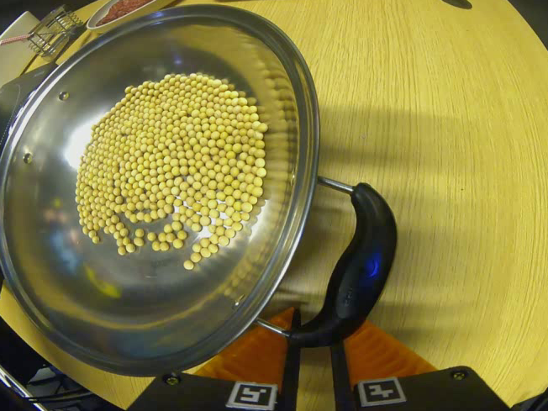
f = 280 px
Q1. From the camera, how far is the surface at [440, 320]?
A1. 14.4 cm

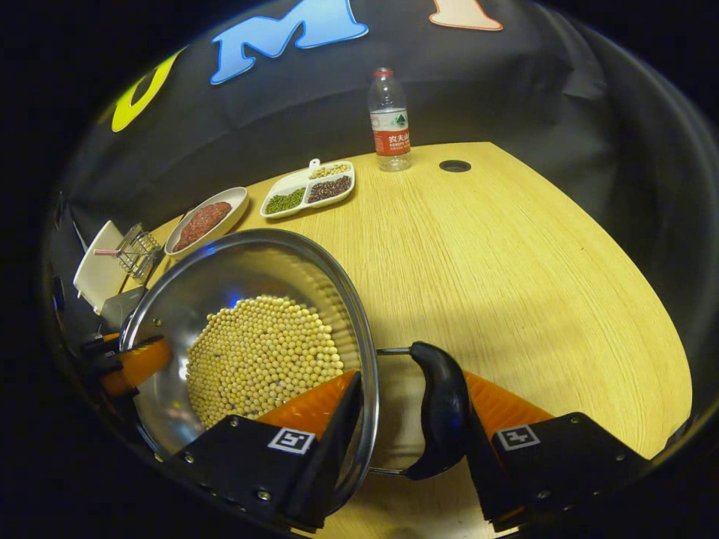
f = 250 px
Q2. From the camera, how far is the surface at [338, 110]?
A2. 39.3 cm

